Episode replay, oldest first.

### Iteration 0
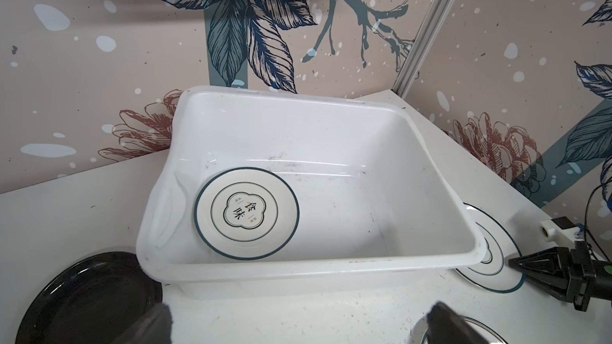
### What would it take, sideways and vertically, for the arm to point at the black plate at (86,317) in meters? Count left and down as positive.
(0.265, 0.219)


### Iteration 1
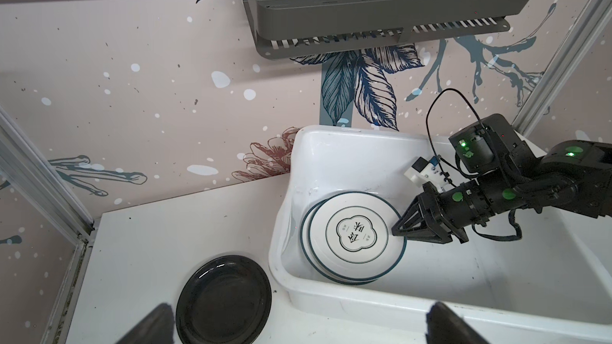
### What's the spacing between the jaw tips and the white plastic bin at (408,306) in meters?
0.255

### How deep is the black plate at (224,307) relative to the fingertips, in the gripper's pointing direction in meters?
0.224


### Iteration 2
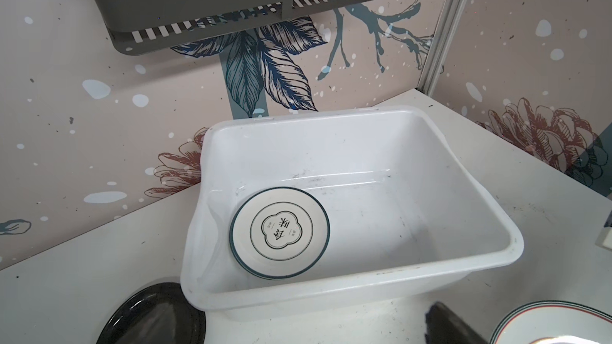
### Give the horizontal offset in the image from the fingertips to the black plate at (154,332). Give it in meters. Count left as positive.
0.045

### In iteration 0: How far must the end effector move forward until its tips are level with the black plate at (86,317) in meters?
0.155

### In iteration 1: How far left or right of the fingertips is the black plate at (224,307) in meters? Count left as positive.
0.117

